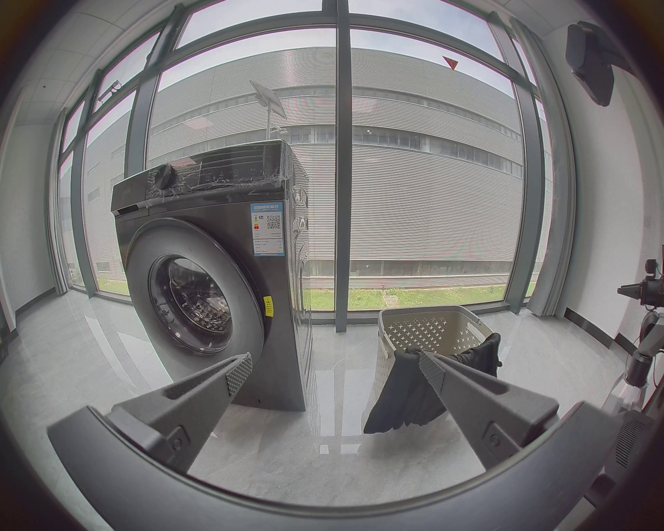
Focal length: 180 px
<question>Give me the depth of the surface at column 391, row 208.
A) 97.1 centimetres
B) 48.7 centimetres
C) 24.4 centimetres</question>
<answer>A)</answer>
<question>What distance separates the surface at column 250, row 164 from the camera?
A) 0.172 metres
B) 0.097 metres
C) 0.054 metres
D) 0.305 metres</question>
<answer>D)</answer>
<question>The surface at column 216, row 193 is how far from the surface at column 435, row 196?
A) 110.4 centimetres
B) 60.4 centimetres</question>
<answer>A)</answer>
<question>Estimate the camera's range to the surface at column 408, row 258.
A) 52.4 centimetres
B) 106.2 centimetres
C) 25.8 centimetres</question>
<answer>B)</answer>
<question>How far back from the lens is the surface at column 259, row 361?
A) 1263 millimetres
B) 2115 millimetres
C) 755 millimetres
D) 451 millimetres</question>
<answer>D)</answer>
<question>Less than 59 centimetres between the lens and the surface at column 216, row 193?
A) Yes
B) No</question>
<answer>A)</answer>
